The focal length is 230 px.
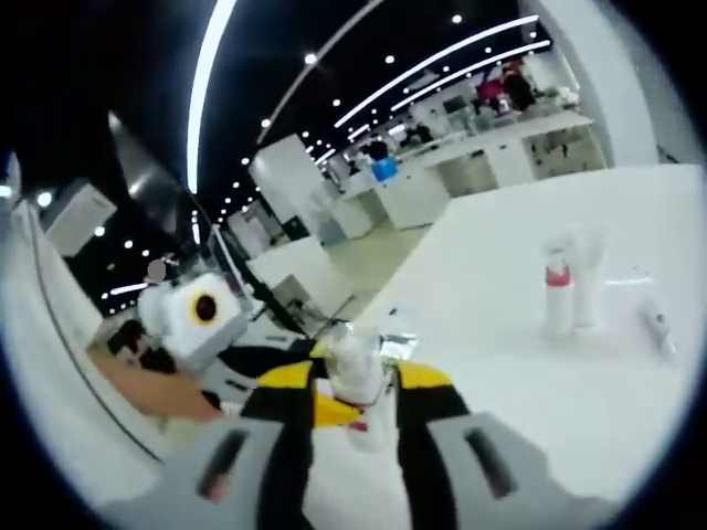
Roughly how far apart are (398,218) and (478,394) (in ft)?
9.585

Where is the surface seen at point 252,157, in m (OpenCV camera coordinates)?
(-2.242, -2.304, 4.355)

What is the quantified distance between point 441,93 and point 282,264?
489.3 centimetres

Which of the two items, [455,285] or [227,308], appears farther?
[455,285]

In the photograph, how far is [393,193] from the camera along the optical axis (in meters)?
2.836

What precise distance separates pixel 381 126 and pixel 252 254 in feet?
14.290

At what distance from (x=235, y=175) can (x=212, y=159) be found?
4.033ft

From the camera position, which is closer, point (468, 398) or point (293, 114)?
point (468, 398)

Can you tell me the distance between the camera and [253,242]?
199.15 inches

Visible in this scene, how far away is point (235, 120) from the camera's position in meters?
2.845

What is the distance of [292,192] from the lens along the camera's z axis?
172.92 inches

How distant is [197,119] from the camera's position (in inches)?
67.13

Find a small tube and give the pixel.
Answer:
(657, 326)

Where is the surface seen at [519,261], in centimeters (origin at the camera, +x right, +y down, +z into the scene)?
(37.8, -0.2, 43.2)

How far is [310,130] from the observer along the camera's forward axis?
4668 millimetres

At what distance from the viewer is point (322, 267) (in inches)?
84.62

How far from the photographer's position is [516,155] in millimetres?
1546

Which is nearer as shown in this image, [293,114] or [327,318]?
[327,318]
